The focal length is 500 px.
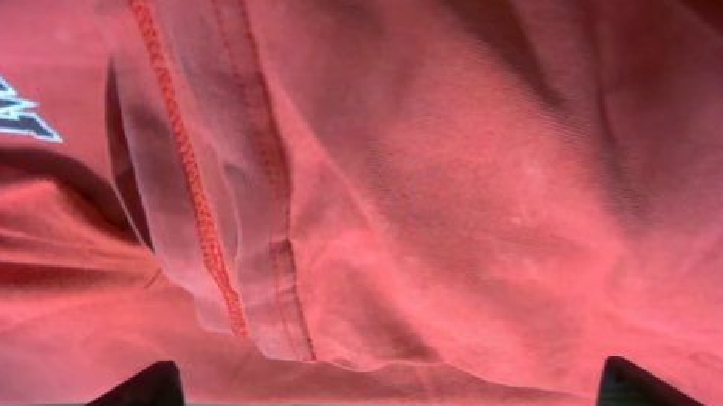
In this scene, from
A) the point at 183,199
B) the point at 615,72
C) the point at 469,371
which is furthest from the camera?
the point at 469,371

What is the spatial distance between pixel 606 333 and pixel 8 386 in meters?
0.287

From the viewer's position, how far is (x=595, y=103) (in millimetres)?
125

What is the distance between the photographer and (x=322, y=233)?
15.3 cm

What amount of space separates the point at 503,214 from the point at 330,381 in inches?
4.54

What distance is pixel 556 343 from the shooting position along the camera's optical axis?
0.162 meters

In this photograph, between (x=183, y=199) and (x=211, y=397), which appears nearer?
(x=183, y=199)

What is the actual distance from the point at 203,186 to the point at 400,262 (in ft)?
0.207

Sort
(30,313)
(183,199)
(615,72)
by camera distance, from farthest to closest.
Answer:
(30,313) > (183,199) > (615,72)

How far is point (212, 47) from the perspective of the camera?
5.26 inches

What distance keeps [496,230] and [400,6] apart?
6.6cm

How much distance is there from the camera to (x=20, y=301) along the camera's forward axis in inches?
8.26

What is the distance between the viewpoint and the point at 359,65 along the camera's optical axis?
0.130m

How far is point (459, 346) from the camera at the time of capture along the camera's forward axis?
6.60 inches

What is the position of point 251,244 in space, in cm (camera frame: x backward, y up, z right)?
(-15.5, -1.3, -3.3)

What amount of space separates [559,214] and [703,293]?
5.4 cm

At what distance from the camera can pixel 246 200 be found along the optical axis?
0.149 meters

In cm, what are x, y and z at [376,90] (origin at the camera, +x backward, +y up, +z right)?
(-13.2, 2.9, 0.4)

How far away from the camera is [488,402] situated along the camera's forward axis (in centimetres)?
19.4

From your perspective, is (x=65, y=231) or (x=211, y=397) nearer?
(x=65, y=231)

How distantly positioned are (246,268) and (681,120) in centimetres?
13.0

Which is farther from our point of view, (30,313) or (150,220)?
(30,313)

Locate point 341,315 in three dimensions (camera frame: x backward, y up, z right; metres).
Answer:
(-0.166, -0.037, -0.006)
